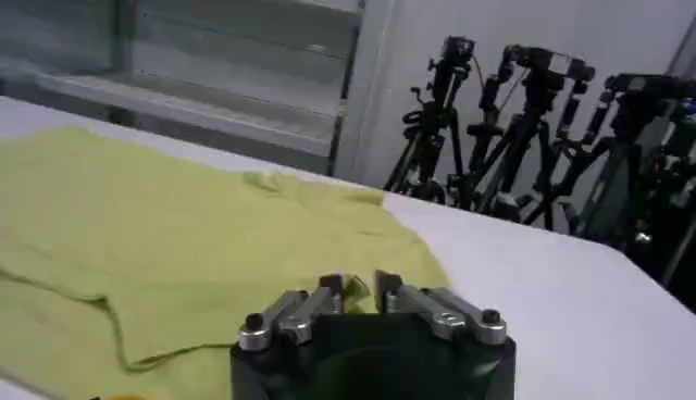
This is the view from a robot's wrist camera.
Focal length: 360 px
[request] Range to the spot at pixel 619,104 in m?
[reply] 1.03
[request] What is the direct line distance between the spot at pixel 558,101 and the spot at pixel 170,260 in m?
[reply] 1.37
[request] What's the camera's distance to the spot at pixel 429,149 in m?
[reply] 0.94
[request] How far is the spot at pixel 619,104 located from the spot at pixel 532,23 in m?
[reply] 0.47
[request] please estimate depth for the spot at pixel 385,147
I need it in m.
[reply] 1.45
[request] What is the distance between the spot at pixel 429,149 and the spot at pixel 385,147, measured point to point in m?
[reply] 0.52
